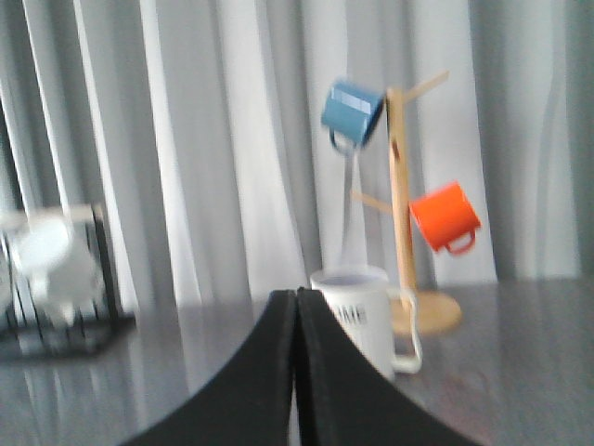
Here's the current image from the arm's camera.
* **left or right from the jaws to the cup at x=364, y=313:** right
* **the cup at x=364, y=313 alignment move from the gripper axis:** right: 64 millimeters, down: 180 millimeters
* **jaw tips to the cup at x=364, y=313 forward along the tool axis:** 288 millimeters
